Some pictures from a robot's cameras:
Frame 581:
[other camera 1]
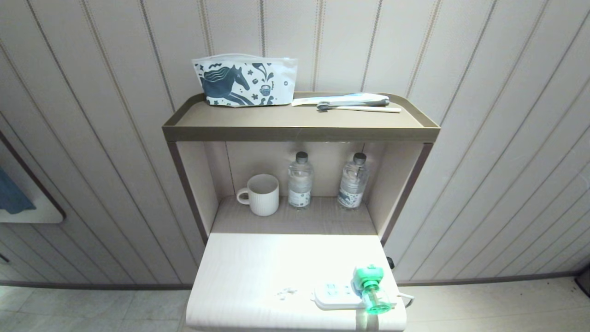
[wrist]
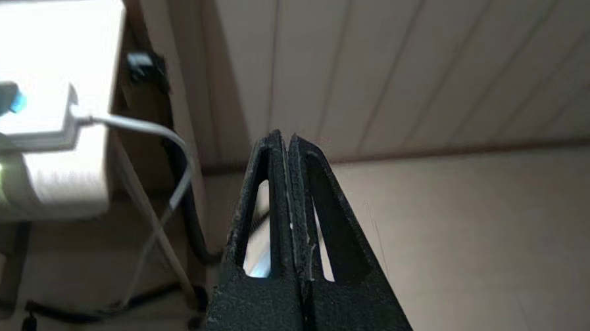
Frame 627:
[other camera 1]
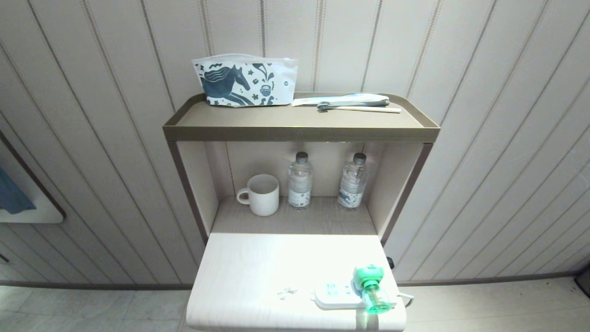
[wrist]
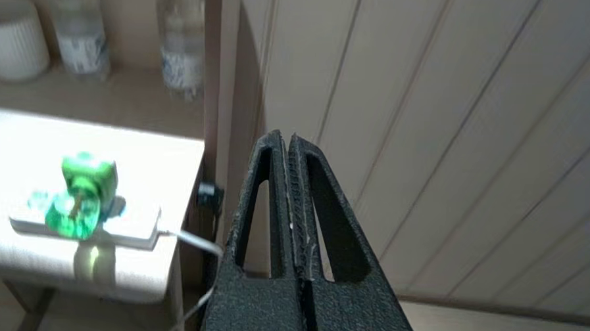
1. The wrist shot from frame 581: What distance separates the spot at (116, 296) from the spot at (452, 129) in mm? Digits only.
1036
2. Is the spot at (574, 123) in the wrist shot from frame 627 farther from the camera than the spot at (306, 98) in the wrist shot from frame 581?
no
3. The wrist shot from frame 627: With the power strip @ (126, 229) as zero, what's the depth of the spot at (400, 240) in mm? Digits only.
665
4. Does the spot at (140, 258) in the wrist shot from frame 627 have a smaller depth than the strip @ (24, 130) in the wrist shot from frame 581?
no
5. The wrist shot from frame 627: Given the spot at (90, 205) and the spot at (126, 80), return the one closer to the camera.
spot at (90, 205)
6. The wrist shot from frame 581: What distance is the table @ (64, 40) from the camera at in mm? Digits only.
414
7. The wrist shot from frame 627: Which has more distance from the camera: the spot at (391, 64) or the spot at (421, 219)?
spot at (421, 219)
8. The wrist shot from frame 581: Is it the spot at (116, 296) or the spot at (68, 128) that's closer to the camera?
spot at (68, 128)
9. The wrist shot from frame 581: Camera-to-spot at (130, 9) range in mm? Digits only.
465
